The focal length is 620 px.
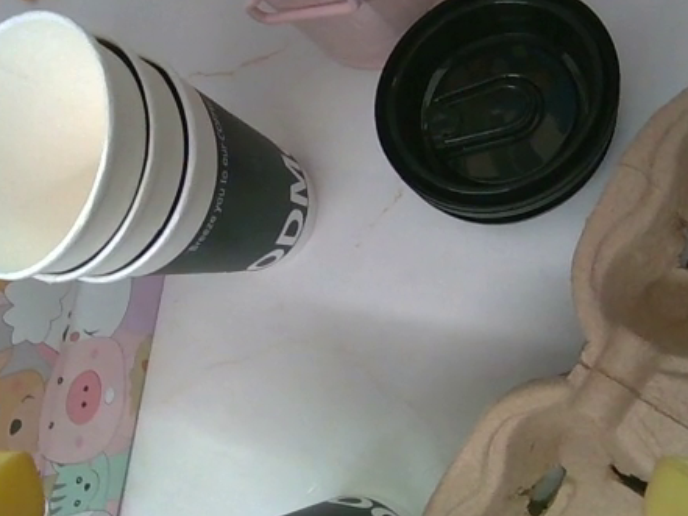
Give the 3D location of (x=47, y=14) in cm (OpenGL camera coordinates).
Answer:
(-9.4, 7.7, -19.2)

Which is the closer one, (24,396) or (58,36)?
(58,36)

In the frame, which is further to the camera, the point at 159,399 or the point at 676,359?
the point at 159,399

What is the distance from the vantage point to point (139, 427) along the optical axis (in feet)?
1.152

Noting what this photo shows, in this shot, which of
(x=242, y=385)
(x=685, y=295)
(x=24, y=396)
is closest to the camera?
(x=685, y=295)

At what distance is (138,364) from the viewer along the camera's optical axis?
345 millimetres

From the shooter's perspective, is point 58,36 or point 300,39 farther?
point 300,39

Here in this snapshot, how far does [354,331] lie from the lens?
11.58 inches

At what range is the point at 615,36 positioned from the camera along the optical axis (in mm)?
252

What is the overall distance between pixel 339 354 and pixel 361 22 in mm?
150

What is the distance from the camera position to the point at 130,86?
18.9cm

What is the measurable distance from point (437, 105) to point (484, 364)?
11.2 cm

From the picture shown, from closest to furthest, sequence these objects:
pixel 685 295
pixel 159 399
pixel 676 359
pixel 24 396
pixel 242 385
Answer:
pixel 676 359
pixel 685 295
pixel 24 396
pixel 242 385
pixel 159 399

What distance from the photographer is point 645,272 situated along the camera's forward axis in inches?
8.17

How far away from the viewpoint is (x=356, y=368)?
11.49 inches

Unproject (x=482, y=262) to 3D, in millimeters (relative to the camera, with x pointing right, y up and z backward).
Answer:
(60, -2, -269)

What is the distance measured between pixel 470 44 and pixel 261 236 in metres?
0.119

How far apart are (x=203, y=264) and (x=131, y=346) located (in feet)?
0.387

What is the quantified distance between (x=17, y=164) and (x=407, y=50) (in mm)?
158

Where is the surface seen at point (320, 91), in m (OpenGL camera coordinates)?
(-0.012, 0.085, -0.314)

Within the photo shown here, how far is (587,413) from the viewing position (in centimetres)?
19.8

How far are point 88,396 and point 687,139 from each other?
29.3 centimetres

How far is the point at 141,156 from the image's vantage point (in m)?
0.191
